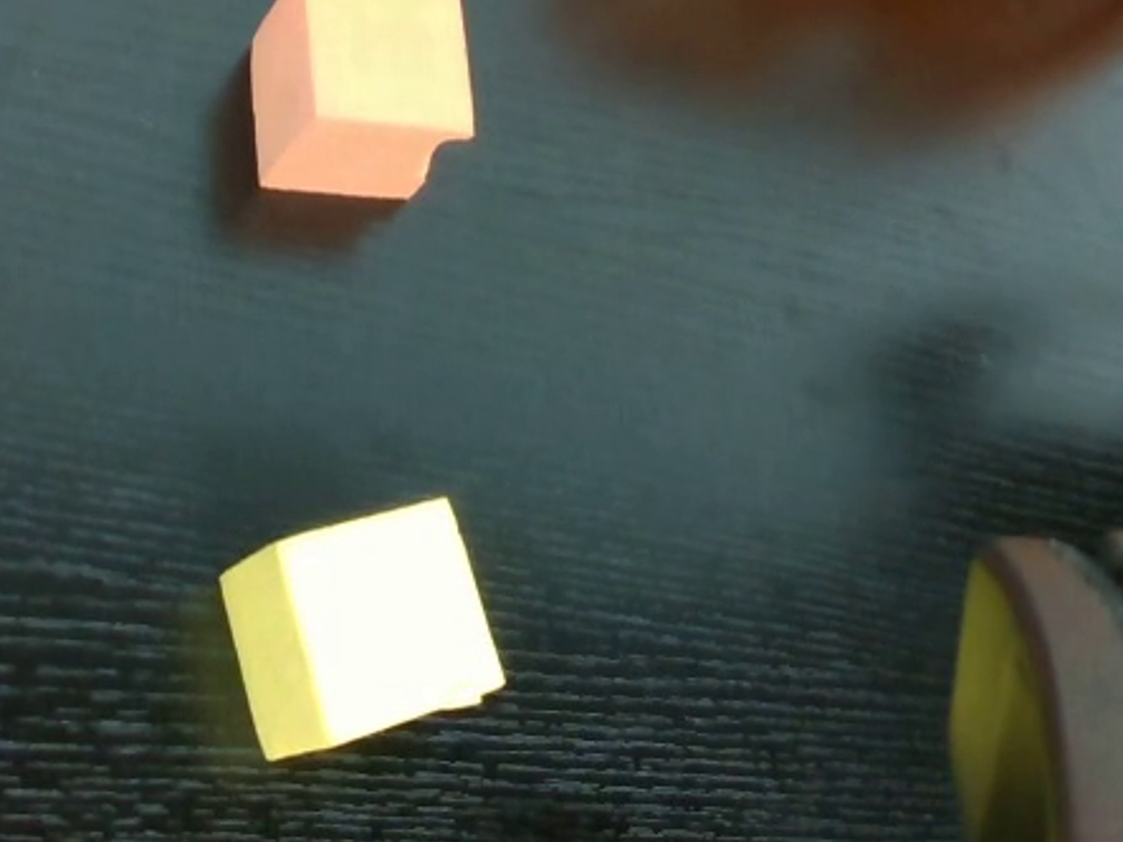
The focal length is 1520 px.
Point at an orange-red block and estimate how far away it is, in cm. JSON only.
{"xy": [360, 79], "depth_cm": 32.2}
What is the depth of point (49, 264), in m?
0.317
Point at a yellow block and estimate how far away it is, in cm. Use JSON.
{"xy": [360, 625], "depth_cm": 28.2}
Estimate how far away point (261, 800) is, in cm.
29.5
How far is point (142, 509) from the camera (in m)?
0.306
